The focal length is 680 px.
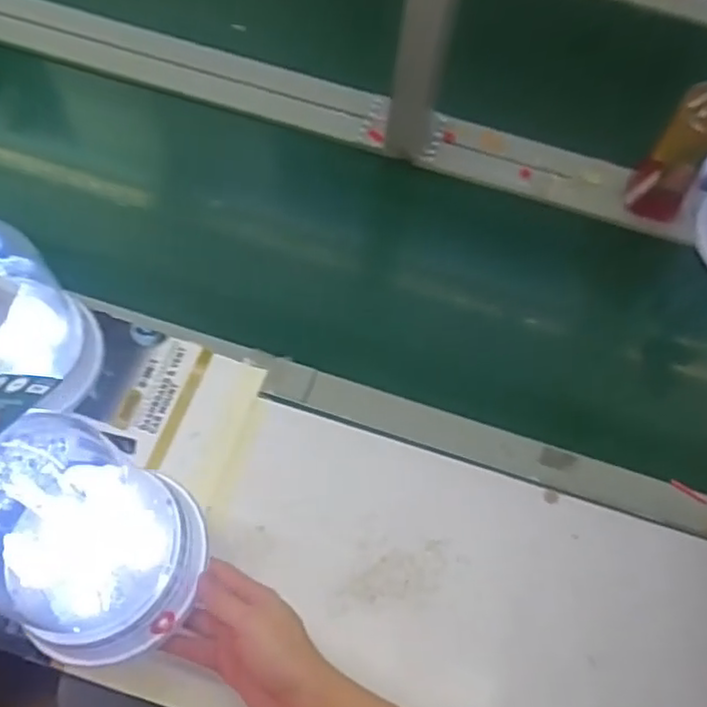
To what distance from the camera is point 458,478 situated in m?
0.65

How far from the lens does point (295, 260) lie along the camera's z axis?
0.88 meters

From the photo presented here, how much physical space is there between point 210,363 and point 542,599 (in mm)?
395

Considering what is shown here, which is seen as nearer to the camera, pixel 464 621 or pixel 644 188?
pixel 464 621

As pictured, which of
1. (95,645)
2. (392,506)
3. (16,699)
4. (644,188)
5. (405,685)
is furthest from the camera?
(16,699)

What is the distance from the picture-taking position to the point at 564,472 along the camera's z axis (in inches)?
26.85

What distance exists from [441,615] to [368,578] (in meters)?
0.07

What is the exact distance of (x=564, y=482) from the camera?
0.68 meters

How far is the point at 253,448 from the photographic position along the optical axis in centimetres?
65.6

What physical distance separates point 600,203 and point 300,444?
19.34 inches

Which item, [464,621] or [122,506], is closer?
[122,506]

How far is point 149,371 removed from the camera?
2.250ft

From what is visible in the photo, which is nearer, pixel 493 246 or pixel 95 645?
pixel 95 645

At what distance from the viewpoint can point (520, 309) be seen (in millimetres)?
943

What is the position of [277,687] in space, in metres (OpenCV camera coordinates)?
(-0.051, 0.226, 0.441)

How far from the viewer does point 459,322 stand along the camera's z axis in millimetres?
979

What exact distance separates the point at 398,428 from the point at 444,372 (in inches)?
12.69

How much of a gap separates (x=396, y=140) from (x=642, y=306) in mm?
370

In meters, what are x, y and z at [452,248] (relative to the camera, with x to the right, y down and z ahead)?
(0.136, -0.142, 0.967)

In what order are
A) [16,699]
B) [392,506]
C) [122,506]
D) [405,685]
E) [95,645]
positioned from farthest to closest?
[16,699]
[392,506]
[405,685]
[122,506]
[95,645]

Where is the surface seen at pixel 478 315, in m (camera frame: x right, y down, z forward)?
(0.174, -0.050, 0.968)

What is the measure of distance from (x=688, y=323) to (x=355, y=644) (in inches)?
23.25

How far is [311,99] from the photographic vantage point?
35.60 inches
